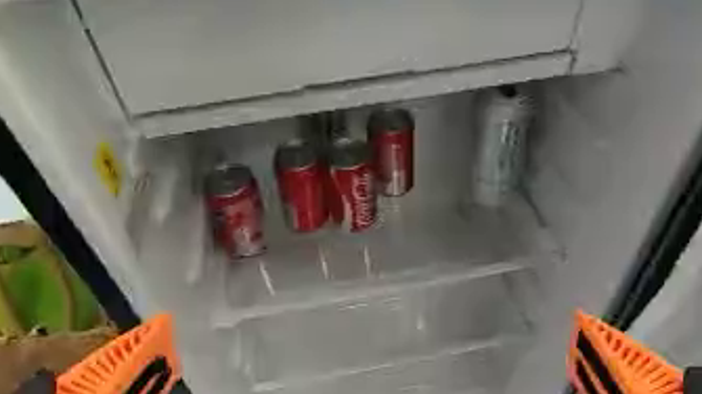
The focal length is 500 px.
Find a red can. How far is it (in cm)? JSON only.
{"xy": [233, 202], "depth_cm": 52.7}
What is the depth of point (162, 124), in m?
0.370
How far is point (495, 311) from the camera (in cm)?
70.4
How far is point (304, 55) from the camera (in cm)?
34.5
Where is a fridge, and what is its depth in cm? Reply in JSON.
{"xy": [130, 34], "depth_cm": 30.8}
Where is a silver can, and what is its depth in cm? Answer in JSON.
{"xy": [503, 107], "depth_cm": 52.5}
